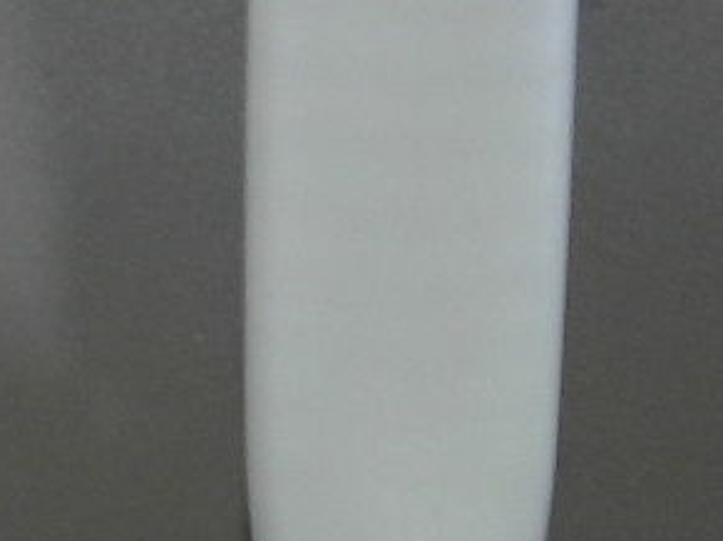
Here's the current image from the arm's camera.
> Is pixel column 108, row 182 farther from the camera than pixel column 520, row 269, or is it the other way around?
pixel column 108, row 182
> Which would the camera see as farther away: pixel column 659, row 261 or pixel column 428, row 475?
pixel column 659, row 261
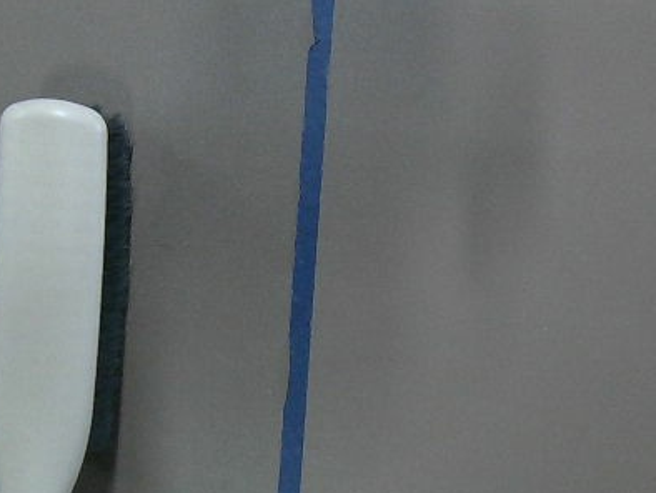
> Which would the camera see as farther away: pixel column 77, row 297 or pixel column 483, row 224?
pixel column 483, row 224
